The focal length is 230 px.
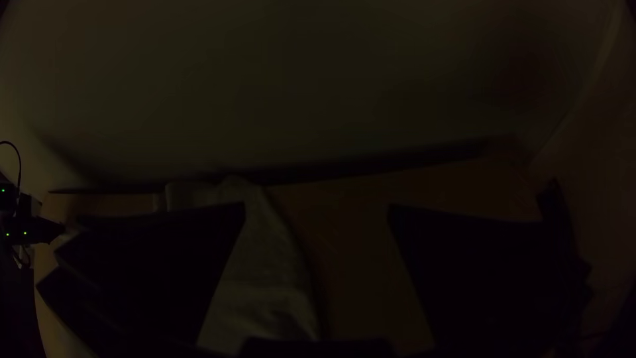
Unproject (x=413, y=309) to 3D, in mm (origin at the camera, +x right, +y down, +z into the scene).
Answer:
(94, 155, 168)

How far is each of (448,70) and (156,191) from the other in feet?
1.43

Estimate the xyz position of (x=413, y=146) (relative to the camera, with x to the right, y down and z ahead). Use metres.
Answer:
(0.128, -0.006, 0.283)

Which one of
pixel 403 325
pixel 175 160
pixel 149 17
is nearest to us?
pixel 149 17

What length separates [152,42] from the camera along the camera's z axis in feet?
0.43

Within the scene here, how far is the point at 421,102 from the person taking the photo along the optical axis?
0.22m

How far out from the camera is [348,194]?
0.25m

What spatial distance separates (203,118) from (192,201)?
120mm

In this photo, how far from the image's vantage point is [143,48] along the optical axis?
13.2cm

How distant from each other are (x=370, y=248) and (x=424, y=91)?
0.549 feet

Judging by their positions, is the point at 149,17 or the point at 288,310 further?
the point at 288,310

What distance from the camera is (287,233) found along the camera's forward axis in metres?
0.23

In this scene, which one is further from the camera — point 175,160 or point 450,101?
point 175,160

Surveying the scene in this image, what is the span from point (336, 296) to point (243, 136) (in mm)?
190

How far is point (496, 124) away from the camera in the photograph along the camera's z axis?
261 millimetres

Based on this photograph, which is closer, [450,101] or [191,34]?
[191,34]

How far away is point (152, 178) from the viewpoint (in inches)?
11.47

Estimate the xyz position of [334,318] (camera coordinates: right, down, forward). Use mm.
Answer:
(17, 159, 173)

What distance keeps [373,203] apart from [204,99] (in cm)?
20.1

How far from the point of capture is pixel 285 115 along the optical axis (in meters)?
0.22

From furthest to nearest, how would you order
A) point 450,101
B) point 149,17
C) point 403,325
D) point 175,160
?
1. point 175,160
2. point 450,101
3. point 403,325
4. point 149,17

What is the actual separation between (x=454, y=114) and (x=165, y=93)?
315 millimetres

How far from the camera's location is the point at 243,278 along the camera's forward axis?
7.87 inches
